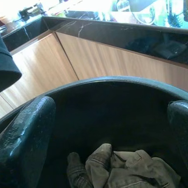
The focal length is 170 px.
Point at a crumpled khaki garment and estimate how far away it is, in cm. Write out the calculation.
Pixel: (129, 167)
Opposite edges: (68, 165), (169, 165)
Span in the image = 169 − 68 = 101 px
Actual span ≈ 15.8 cm
Depth = focal length × actual span / span in the image = 170 × 15.8 / 101 = 26.6 cm
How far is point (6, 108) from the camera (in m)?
1.27
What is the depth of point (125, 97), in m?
0.21
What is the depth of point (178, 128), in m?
0.09
